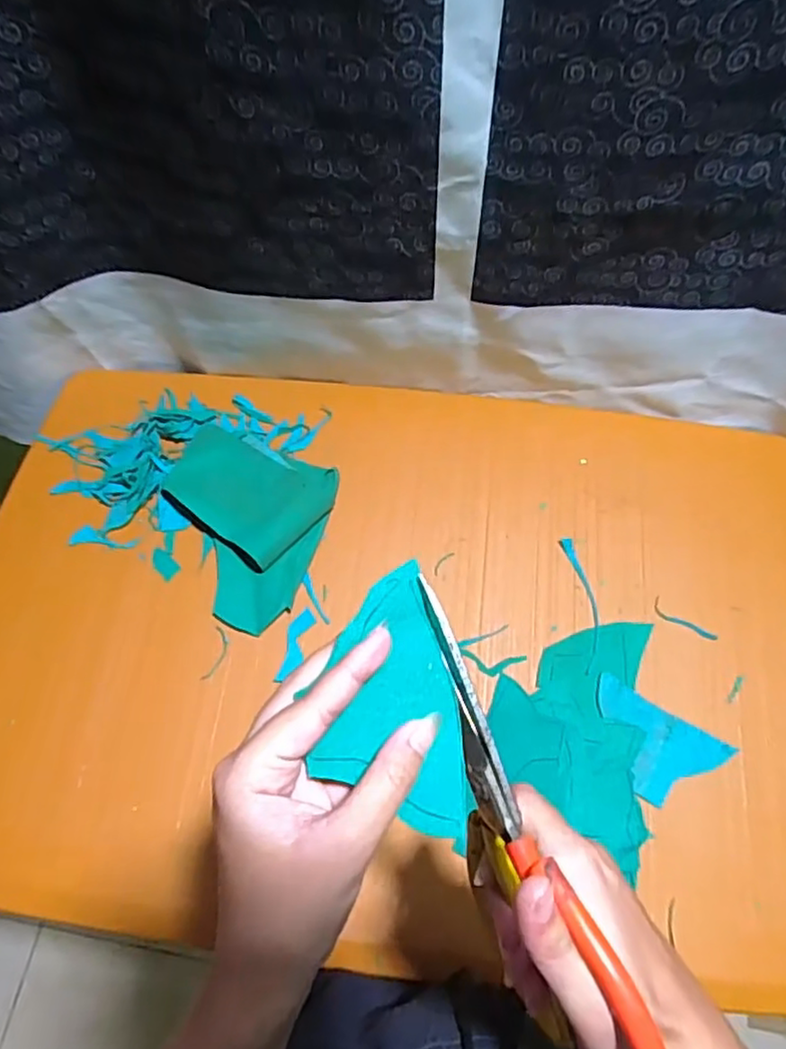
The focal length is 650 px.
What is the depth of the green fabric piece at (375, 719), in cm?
25.1
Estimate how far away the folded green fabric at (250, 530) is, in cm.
58.0
